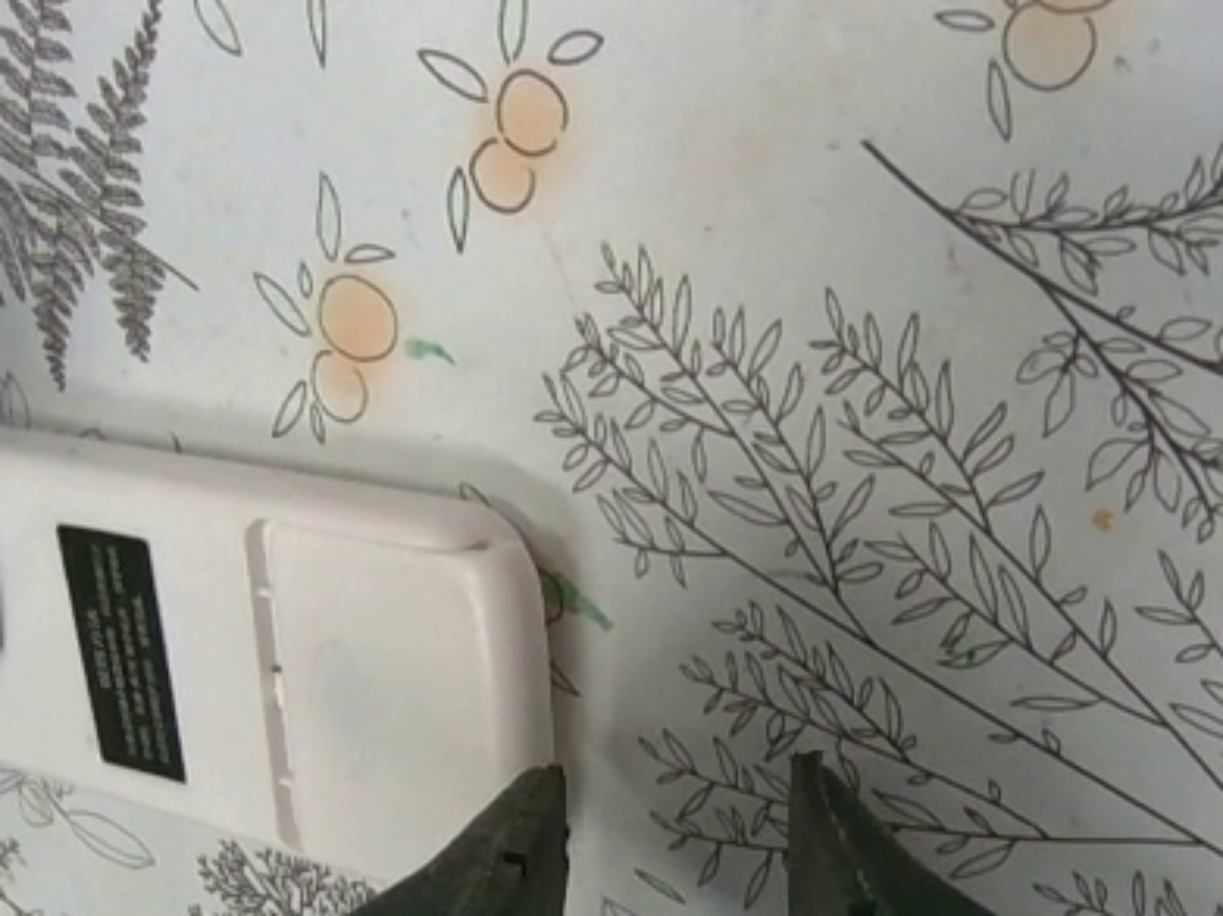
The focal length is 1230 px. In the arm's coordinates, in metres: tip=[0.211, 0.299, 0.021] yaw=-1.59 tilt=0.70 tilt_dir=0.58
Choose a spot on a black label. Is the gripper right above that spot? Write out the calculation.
Black label: at (107, 570)
Going straight down, the gripper lands at: (710, 768)
Offset right in the image ≈ -0.082 m
Offset up in the image ≈ 0.022 m
Image right, in the arm's axes = (cos(yaw), sin(yaw)) = (cos(-1.59), sin(-1.59)) = (-0.019, -1.000)
Image up, in the arm's axes = (-sin(yaw), cos(yaw)) = (1.000, -0.019)
Move = offset right * image right + offset up * image up = -0.082 * (-0.019, -1.000) + 0.022 * (1.000, -0.019) = (0.024, 0.082) m
New position = tip + move = (0.211, 0.299) + (0.024, 0.082) = (0.235, 0.381) m
Length of the move = sqrt(0.024^2 + 0.082^2) = 0.085 m
Lined up (within 0.02 m)? 0.085 >= 0.02, so no
